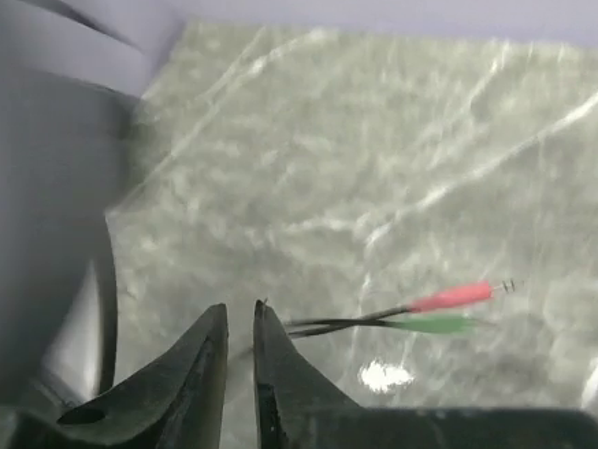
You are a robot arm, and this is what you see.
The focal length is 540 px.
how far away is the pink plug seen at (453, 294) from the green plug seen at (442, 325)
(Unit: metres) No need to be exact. Somewhere around 0.02 m.
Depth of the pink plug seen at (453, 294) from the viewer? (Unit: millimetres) Depth: 312 mm.
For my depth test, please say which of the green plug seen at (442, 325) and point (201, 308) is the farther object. Point (201, 308).
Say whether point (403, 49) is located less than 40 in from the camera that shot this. Yes
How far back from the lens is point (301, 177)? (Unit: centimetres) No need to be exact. Roughly 41 cm.
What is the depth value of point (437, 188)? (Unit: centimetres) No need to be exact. Point (437, 188) sits about 35 cm away.
